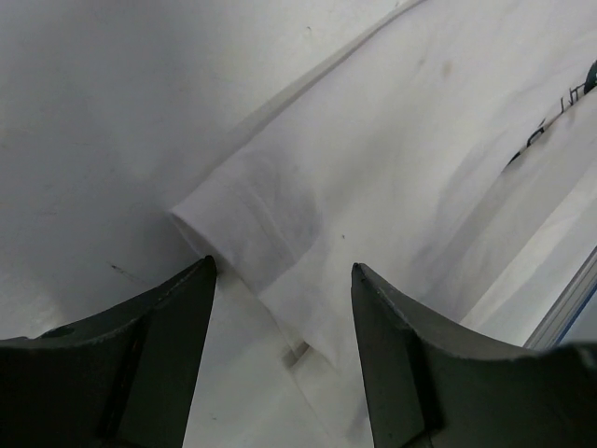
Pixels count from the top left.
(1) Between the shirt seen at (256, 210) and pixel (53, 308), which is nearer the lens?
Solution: Closer: pixel (53, 308)
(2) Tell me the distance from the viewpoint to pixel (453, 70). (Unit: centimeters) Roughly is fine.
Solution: It's about 19 centimeters away.
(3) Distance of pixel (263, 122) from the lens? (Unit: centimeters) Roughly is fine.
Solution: Depth: 14 centimeters.
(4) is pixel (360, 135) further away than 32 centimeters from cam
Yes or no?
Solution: no
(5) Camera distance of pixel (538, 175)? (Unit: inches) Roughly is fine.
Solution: Looks like 11 inches.
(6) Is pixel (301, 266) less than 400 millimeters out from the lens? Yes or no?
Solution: yes
